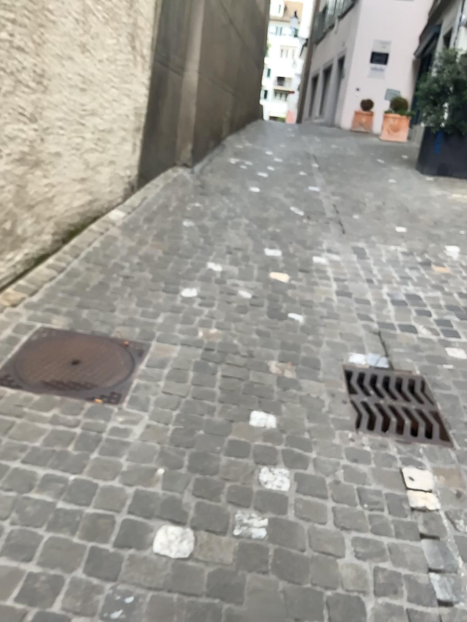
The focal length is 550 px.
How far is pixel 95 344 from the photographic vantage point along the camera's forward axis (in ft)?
7.86

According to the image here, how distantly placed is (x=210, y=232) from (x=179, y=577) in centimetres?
286

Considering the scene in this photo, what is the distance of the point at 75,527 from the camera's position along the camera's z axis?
1.49 m

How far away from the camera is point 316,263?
12.2 feet

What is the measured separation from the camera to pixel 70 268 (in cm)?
307

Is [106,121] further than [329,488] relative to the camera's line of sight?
Yes

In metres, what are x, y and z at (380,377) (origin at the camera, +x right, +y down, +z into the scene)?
(0.67, 0.30, 2.52)

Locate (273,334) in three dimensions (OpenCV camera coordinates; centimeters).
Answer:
(20, 11, 271)

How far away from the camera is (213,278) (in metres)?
3.25

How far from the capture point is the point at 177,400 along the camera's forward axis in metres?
2.10

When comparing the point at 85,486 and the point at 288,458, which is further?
the point at 288,458

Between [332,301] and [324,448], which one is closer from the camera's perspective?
[324,448]

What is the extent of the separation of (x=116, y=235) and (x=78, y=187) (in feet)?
1.42

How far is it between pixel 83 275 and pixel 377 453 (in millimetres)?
1840

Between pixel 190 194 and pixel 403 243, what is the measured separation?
188cm

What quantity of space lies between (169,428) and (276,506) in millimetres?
483

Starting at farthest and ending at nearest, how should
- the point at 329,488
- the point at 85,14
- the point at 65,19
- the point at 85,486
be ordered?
the point at 85,14 → the point at 65,19 → the point at 329,488 → the point at 85,486

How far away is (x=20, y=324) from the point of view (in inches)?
97.7

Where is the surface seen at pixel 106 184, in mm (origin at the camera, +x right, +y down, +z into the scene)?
(-900, -894, 3852)

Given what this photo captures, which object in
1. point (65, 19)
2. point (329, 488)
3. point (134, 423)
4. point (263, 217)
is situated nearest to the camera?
point (329, 488)

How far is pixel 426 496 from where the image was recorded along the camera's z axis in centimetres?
182

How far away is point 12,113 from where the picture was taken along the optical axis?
244 cm

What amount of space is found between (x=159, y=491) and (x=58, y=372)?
755 mm
